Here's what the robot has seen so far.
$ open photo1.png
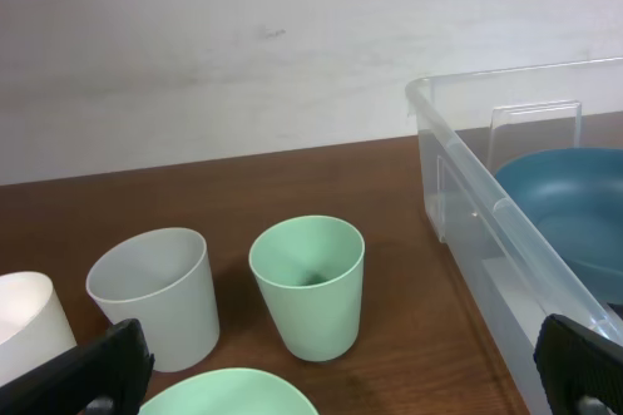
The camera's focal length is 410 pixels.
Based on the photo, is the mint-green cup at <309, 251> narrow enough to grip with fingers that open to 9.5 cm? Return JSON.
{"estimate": true}
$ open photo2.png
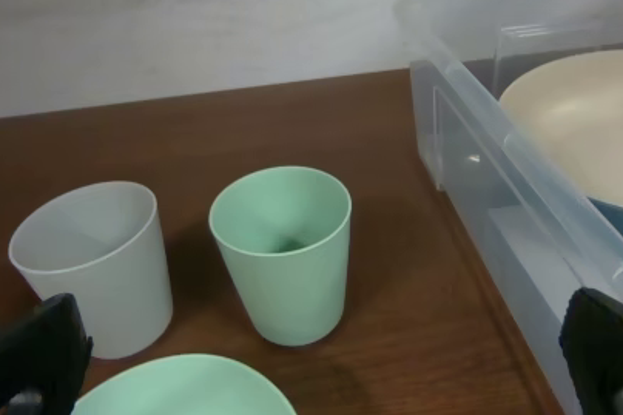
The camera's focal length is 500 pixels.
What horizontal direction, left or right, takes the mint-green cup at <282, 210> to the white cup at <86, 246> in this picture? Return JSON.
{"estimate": "left"}
